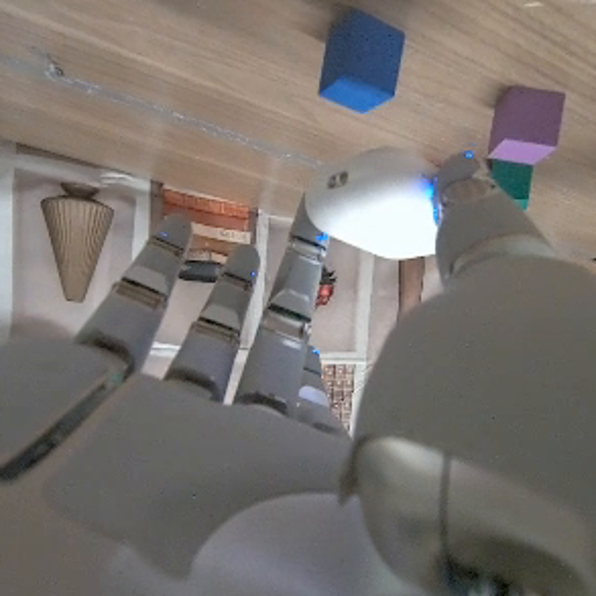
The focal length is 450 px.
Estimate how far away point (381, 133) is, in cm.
30.4
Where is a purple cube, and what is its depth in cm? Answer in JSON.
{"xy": [527, 112], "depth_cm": 21.8}
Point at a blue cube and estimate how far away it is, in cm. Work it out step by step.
Pixel: (365, 41)
Edge pixels: (326, 55), (398, 69)
Size in pixels = √((398 − 326)² + (69 − 55)²) = 73 px
True size ≈ 3.1 cm
Distance from the camera = focal length × true size ÷ size in pixels = 450 × 3.1 ÷ 73 = 19.1 cm
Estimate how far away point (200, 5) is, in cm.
20.0
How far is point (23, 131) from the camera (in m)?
0.46
